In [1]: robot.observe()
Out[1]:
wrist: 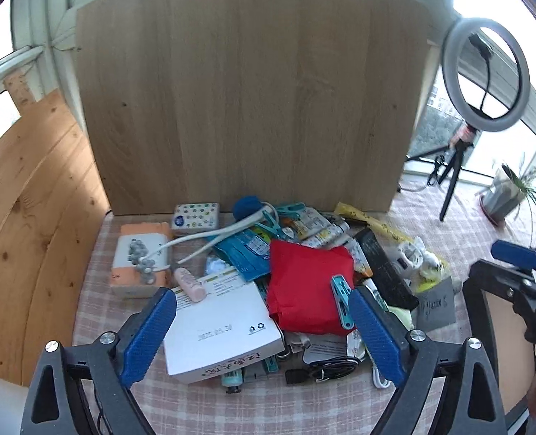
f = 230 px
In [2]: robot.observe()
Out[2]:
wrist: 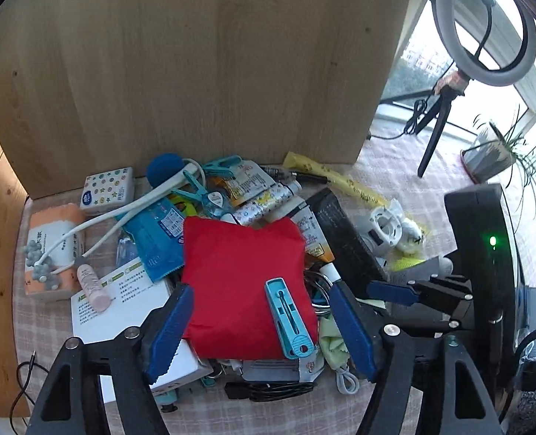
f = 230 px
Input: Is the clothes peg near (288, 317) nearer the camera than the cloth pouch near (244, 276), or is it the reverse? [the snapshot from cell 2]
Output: clothes peg
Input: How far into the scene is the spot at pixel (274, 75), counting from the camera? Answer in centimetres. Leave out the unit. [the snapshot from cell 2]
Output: 20.8
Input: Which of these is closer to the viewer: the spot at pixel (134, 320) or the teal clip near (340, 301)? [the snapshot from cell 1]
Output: spot at pixel (134, 320)
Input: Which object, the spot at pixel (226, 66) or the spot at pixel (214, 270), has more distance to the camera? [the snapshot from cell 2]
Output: spot at pixel (226, 66)
